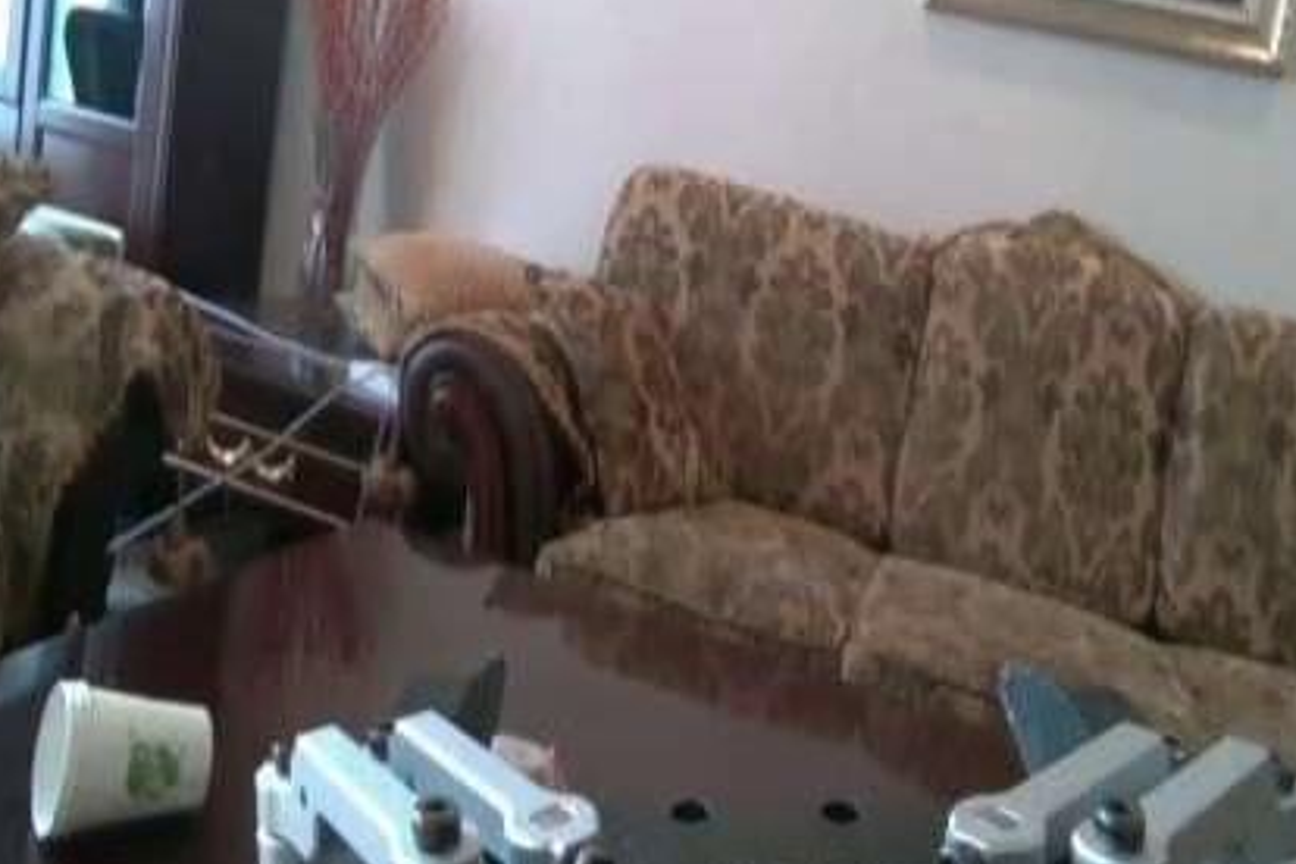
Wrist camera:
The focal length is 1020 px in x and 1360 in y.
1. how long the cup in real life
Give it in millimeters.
111
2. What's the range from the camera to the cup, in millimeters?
656
